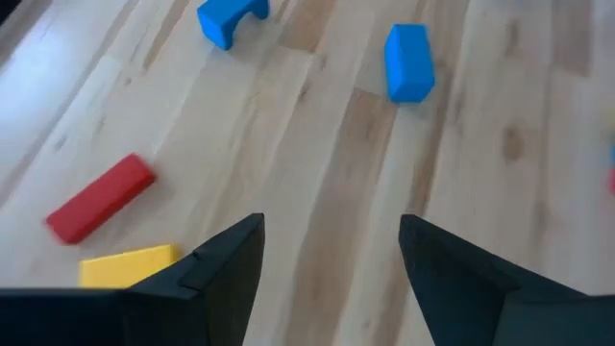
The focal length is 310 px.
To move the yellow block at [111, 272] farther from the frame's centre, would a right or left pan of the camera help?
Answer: right
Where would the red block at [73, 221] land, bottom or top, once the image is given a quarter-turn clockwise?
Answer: top
